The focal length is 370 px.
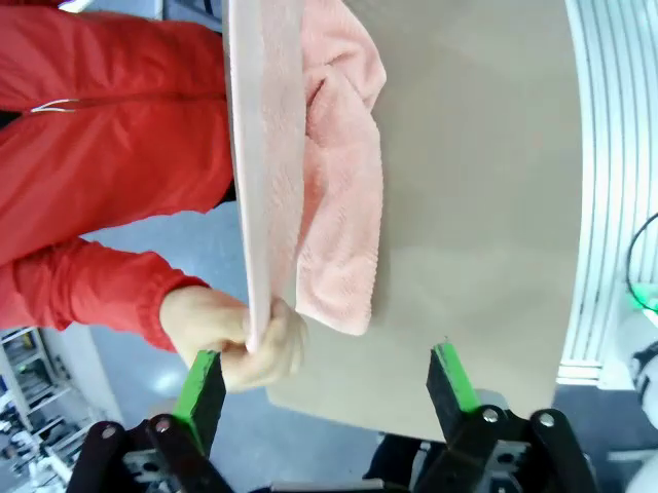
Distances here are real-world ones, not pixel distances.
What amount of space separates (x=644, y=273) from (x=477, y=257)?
0.38m

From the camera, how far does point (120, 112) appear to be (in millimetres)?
458

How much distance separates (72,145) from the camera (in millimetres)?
404

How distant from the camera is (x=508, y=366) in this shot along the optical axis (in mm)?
560

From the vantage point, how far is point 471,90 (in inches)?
18.77

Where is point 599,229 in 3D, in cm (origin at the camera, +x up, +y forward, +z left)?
(4.2, 55.8, -49.9)

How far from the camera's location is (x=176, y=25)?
1.856 feet

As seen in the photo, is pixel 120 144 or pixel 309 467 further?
pixel 309 467

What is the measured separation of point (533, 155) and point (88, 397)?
4.54 meters

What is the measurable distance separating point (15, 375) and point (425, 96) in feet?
17.97

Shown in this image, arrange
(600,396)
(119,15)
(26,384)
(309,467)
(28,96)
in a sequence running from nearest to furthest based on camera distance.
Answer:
(28,96) → (119,15) → (600,396) → (309,467) → (26,384)

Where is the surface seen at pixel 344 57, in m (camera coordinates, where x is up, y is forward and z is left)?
(0.288, 0.499, -0.024)

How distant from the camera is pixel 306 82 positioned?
0.49 meters

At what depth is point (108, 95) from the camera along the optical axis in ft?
1.43

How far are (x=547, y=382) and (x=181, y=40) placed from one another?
2.858 feet

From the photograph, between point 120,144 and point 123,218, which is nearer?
point 120,144

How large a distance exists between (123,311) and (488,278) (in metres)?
0.50

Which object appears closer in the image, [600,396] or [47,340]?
[600,396]

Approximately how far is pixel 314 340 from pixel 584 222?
560mm

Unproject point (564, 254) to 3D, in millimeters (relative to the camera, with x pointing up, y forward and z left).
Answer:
(-3, 480, -352)

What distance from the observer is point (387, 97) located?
1.743 feet

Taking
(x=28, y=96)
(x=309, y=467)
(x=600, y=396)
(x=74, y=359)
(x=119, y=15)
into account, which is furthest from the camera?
(x=74, y=359)

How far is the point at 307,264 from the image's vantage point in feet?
2.19
